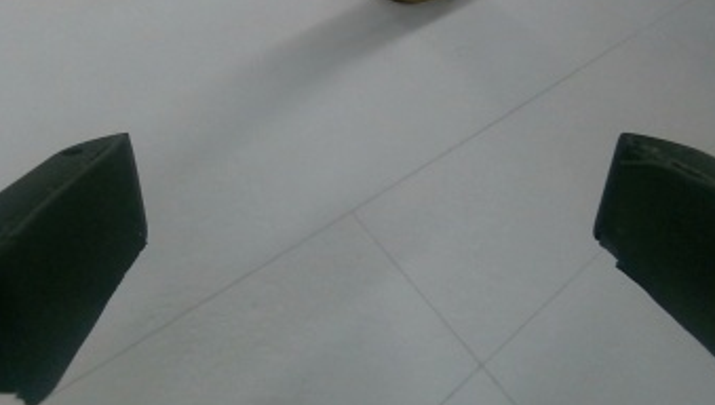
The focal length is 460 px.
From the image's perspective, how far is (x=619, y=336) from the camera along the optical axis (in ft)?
0.72

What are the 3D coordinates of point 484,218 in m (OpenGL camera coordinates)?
(0.066, -0.008, -0.243)

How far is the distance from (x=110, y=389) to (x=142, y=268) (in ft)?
0.16

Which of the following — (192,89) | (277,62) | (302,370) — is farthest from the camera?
(277,62)

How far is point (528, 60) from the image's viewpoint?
316 millimetres

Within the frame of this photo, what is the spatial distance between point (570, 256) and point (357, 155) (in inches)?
4.82

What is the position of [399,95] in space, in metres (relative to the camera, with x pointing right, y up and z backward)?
(0.026, 0.065, -0.279)

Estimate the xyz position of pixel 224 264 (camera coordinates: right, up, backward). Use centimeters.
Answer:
(-6.0, -2.8, -20.6)

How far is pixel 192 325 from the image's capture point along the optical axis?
0.19 m

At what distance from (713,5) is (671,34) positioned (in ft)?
0.25

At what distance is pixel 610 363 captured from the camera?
21.1 cm

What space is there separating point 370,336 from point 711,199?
15.2 centimetres

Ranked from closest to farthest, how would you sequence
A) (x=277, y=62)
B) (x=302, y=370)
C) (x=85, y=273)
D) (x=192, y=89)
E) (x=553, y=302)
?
(x=85, y=273), (x=302, y=370), (x=553, y=302), (x=192, y=89), (x=277, y=62)

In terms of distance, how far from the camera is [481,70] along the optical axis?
303mm

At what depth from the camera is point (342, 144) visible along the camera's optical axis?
0.25 m

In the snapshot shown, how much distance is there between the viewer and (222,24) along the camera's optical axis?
0.29m

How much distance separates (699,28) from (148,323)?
1.460 ft

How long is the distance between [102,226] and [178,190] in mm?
157

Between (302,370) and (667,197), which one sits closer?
(667,197)

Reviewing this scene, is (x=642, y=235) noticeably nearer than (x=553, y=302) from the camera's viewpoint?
Yes

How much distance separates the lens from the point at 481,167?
0.26 metres

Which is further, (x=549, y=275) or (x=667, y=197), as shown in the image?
(x=549, y=275)

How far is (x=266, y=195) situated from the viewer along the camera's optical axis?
0.749 ft
